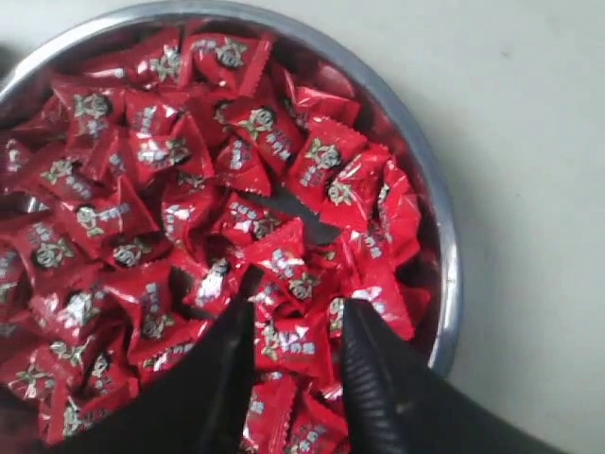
Camera-to-pixel (x=413, y=368) range?
A) 0.084 meters B) 0.055 meters
A)
What's the camera's distance to pixel (x=238, y=254)?
A) 0.028 meters B) 0.055 meters C) 0.218 meters D) 0.109 meters
C)
what's the real distance pixel (x=232, y=425) to pixel (x=478, y=170)
A) 0.260 meters B) 0.172 meters C) 0.113 meters D) 0.394 meters
B)
How far off is pixel (x=187, y=92) from whoever took this picture?
A) 0.211 meters B) 0.121 meters C) 0.070 meters
A)
